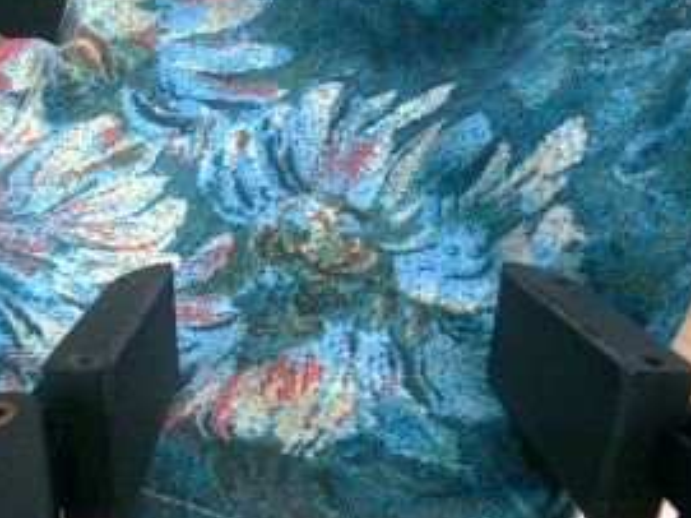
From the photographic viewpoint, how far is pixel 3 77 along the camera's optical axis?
13.9 centimetres

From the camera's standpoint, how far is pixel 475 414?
0.09 m

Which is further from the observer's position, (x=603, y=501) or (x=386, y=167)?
(x=386, y=167)

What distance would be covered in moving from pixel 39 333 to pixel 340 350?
0.169 ft

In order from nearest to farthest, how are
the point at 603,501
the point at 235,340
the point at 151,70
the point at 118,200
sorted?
the point at 603,501 → the point at 235,340 → the point at 118,200 → the point at 151,70

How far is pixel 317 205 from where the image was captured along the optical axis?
0.11m

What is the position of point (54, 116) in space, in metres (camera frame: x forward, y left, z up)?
(0.136, 0.075, 0.037)

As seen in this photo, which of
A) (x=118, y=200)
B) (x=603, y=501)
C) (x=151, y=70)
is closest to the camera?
(x=603, y=501)

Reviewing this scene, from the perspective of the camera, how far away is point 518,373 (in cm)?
8.4

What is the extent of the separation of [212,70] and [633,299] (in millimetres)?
111

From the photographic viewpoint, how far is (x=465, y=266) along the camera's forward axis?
0.10 m

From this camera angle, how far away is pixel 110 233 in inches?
4.33

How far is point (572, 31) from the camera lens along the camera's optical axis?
0.353 ft

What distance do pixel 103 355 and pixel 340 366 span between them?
42 millimetres

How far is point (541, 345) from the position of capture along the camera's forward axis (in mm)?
79

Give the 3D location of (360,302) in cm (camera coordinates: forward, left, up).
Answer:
(10.0, -0.2, -0.8)

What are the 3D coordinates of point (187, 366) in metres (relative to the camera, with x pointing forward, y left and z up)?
(0.092, 0.027, -0.018)

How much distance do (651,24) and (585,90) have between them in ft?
0.05

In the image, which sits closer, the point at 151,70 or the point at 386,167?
the point at 386,167

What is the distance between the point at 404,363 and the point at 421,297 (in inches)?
0.54

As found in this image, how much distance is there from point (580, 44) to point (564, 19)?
0.01 metres

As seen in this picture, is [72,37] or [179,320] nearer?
[179,320]

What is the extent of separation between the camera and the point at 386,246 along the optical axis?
108mm
